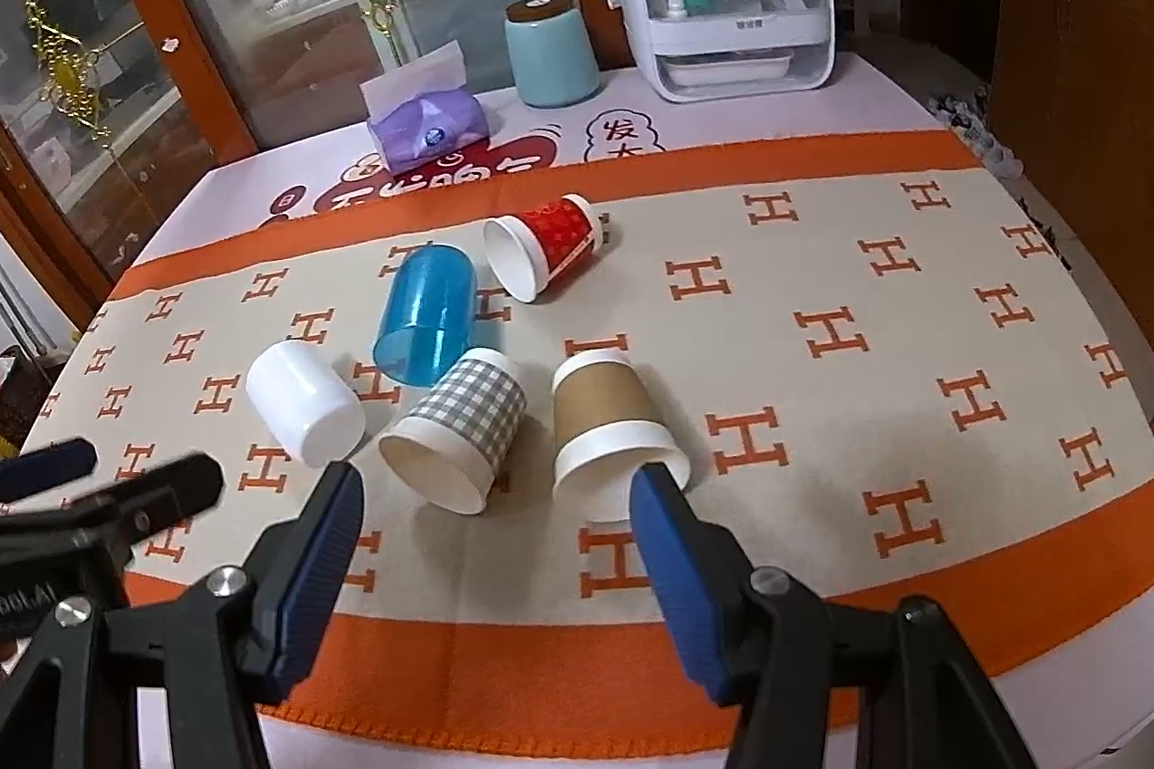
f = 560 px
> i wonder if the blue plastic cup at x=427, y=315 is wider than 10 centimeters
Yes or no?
no
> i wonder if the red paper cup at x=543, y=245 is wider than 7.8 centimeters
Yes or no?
no
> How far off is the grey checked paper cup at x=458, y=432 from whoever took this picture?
30.2 centimeters
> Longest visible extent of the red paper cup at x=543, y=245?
9.8 centimeters
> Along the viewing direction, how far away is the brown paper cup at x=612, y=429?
27.3 centimeters
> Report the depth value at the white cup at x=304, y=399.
36.2 centimeters
